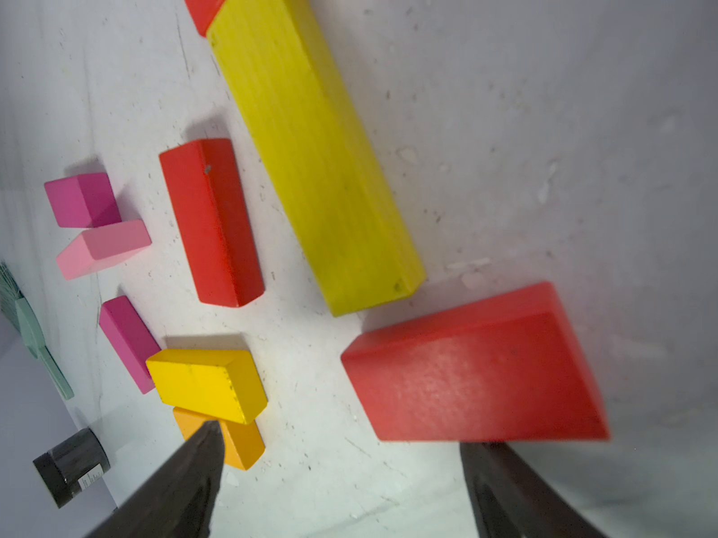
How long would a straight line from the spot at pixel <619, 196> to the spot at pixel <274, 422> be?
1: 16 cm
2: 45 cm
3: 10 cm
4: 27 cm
1
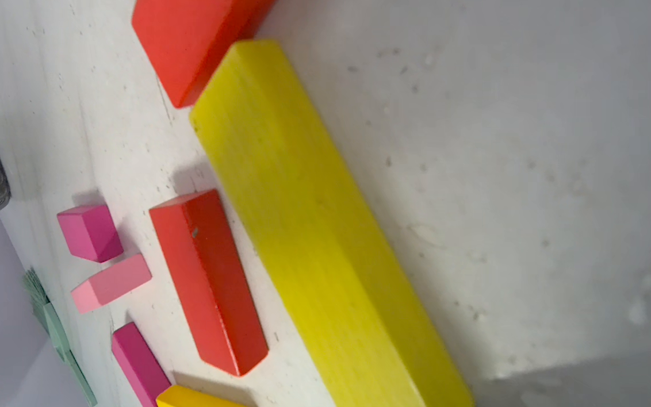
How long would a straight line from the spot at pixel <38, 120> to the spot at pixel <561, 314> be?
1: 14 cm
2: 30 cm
2
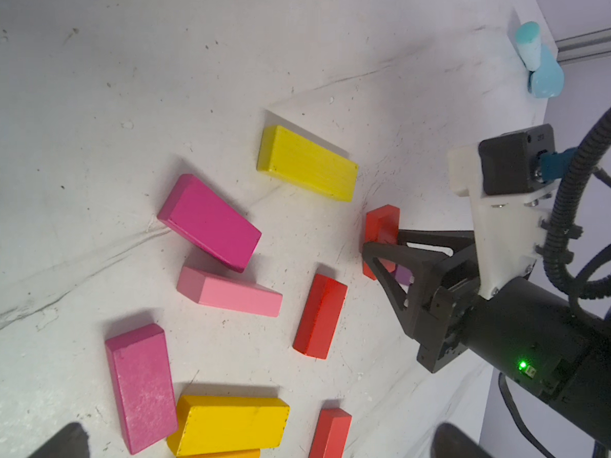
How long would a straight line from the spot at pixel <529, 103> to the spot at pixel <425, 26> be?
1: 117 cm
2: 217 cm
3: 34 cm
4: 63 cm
3
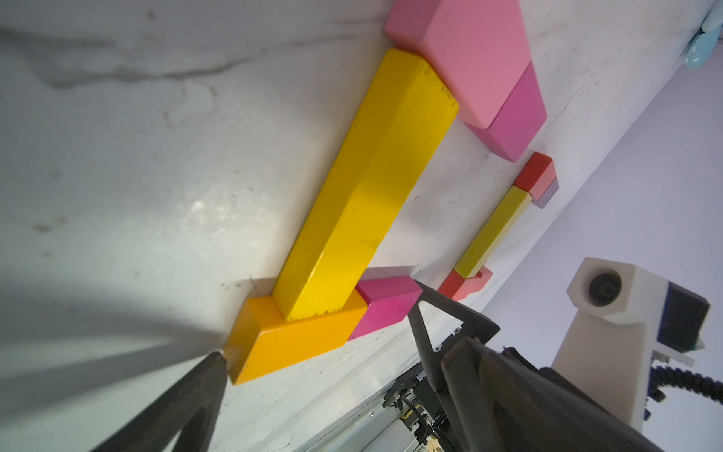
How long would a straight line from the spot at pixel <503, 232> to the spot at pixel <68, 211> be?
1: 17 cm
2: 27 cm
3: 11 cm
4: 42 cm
2
